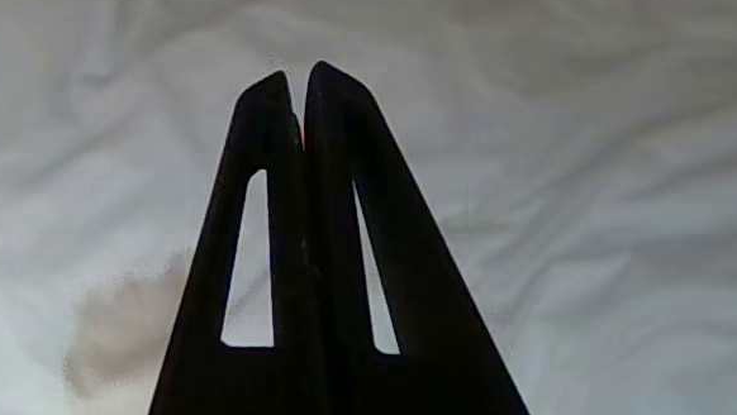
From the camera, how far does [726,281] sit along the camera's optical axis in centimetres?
48.0

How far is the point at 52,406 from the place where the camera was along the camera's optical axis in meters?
0.525

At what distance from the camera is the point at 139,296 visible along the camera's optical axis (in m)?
0.474

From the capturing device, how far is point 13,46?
517 mm

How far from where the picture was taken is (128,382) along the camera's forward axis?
0.484 m

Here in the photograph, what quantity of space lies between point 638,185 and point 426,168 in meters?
0.125

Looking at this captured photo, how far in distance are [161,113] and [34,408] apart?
0.219m

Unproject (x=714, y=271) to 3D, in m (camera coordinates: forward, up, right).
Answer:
(0.483, -0.033, 0.181)

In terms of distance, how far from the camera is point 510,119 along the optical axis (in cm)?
51.3

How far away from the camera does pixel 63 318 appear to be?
1.623ft

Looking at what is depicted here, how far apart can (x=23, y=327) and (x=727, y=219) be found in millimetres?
425

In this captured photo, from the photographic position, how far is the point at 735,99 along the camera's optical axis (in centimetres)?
56.1

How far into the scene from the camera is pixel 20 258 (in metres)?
0.496

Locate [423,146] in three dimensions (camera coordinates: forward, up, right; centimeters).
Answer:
(49.2, 3.6, 3.0)

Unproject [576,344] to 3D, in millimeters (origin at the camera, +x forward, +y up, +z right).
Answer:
(458, -70, 104)

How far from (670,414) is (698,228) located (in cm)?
11.0

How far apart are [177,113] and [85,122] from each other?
0.198 ft

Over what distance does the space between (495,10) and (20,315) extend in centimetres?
37.2
